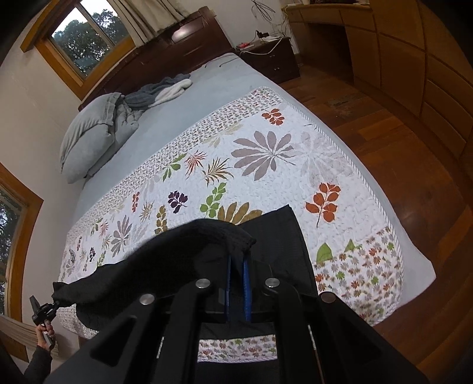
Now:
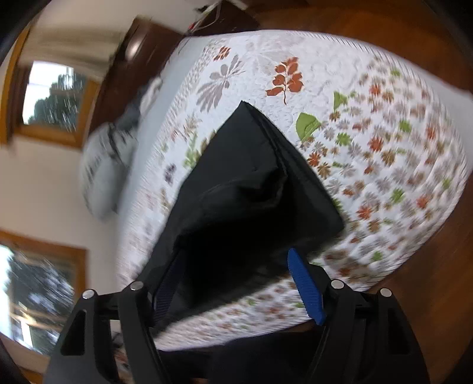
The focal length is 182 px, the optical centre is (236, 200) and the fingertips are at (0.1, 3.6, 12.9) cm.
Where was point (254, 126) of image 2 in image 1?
[297, 240]
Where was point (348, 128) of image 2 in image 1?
[345, 270]
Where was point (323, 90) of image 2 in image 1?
[344, 233]
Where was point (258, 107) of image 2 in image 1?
[296, 214]
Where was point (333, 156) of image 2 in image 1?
[330, 282]
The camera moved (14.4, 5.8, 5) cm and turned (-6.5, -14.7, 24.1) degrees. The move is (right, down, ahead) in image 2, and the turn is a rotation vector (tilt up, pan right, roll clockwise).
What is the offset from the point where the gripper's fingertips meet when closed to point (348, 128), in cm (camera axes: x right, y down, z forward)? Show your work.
In image 1: (345, 270)
Lens distortion: too large to triangulate
Depth ≈ 13.1 cm
Right of the camera ≈ 9.9 cm
Down from the camera ≈ -6.4 cm
From the fingertips = (right, down, depth) - fingertips = (9.9, -6.4, 13.1) - (0.1, 3.6, 12.9) = (9.8, -10.0, 0.2) cm
Would closing now pinch that exact spot? no
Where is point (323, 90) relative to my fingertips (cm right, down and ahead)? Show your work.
In image 1: (344, 233)
Lens distortion: too large to triangulate
Depth ≈ 15.4 cm
Right of the camera ≈ 9.4 cm
Down from the camera ≈ -11.9 cm
From the fingertips = (right, down, depth) - fingertips = (9.4, -11.9, 15.4) - (0.1, 3.6, 12.9) = (9.3, -15.5, 2.5) cm
Would closing now pinch that exact spot? no
